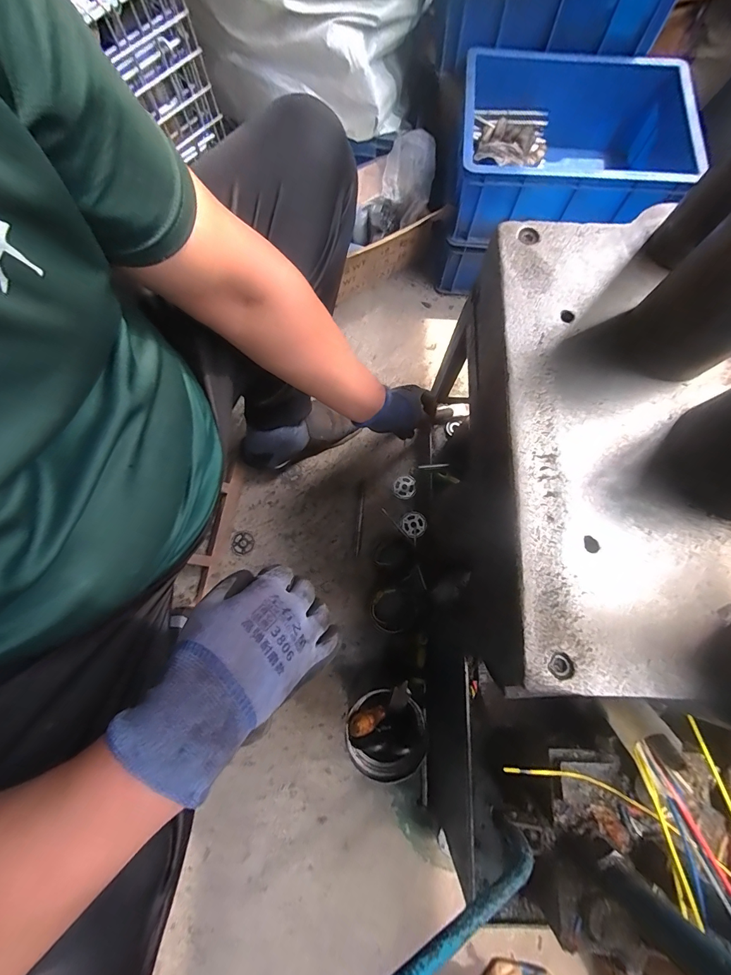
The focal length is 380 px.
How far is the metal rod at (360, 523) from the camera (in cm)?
76.9
